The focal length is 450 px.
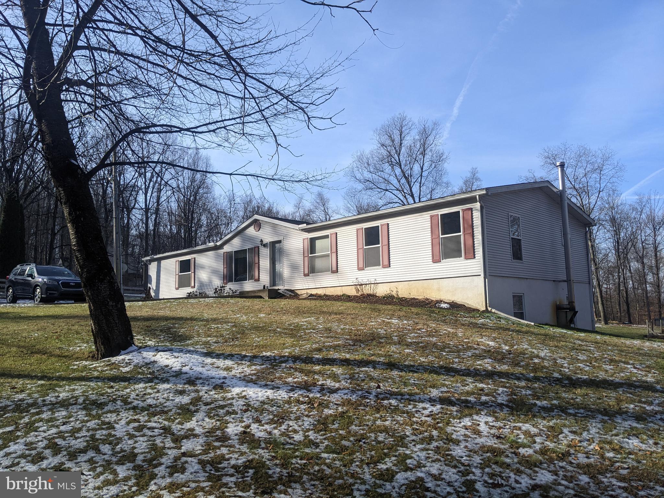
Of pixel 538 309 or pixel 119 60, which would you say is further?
pixel 538 309

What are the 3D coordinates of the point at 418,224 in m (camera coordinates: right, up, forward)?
(2.90, 0.83, 15.00)

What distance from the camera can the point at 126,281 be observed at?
1561 inches

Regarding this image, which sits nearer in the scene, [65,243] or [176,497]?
[176,497]

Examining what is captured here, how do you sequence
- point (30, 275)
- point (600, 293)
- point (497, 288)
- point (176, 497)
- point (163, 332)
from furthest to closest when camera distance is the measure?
point (600, 293)
point (30, 275)
point (497, 288)
point (163, 332)
point (176, 497)

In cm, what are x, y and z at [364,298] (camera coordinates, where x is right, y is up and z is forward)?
(115, -172, 1552)

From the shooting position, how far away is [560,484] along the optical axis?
3.49 m

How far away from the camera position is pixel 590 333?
1309 cm

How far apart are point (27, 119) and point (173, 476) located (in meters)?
6.61

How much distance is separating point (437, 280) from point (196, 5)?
11.4 meters

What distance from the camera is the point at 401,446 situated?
13.0 feet

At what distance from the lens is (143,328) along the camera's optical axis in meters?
9.41

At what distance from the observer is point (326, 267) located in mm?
17953

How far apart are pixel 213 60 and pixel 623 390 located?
22.3ft

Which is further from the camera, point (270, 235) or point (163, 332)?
point (270, 235)

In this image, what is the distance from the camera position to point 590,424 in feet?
15.6

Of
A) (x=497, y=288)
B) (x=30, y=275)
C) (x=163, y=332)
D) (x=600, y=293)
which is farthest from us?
(x=600, y=293)

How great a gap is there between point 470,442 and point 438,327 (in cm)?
547

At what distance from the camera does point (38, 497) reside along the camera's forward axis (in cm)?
318

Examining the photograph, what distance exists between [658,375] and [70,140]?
9968 mm

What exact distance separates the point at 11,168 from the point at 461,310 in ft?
36.9

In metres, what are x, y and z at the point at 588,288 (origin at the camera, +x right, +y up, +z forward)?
(10.32, -1.57, 17.95)

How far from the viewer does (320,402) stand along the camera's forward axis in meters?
4.99
